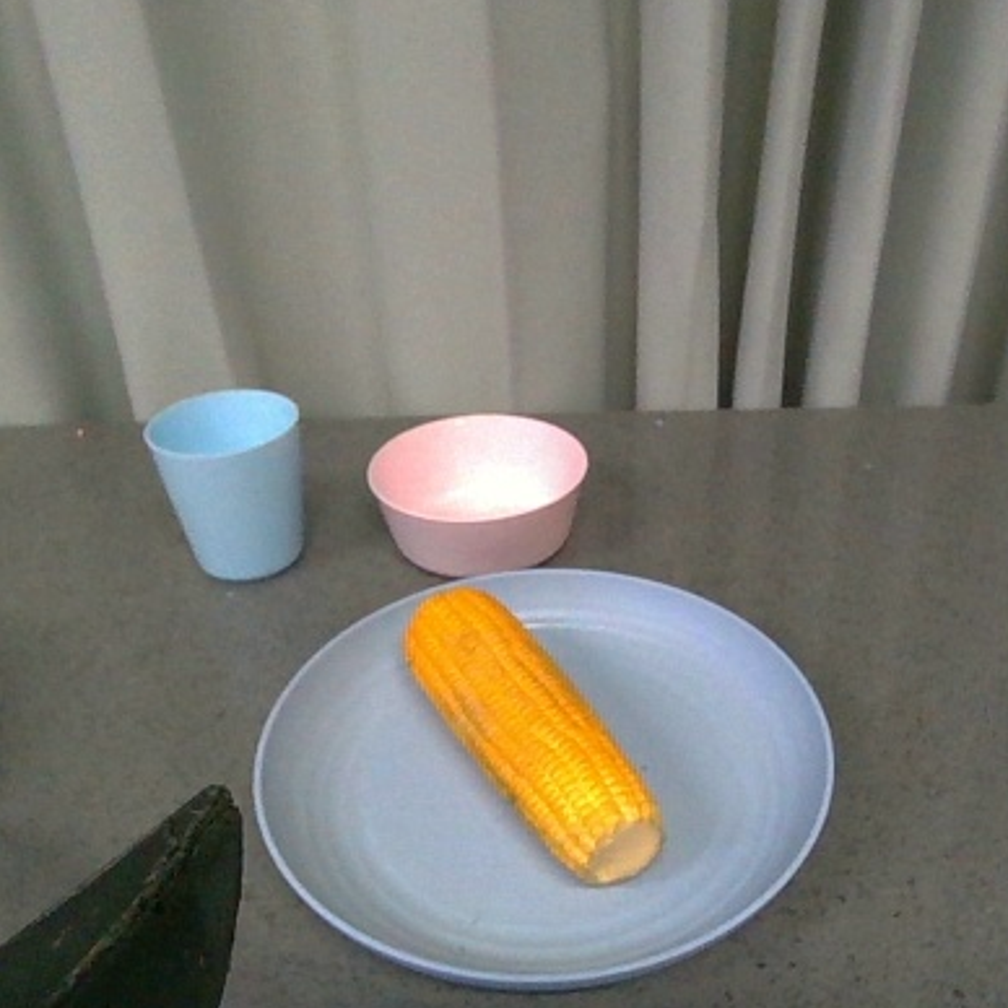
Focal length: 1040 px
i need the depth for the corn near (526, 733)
15.0 inches
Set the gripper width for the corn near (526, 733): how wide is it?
1.8 inches
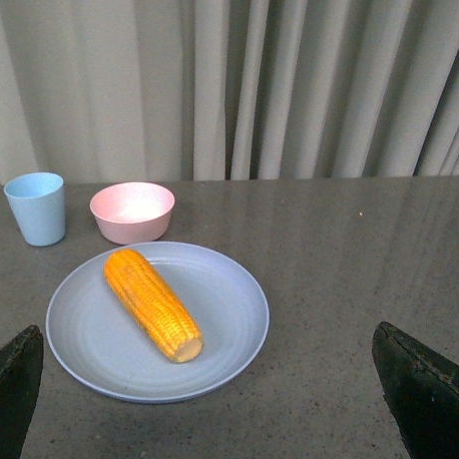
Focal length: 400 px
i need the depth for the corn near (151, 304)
15.1 inches
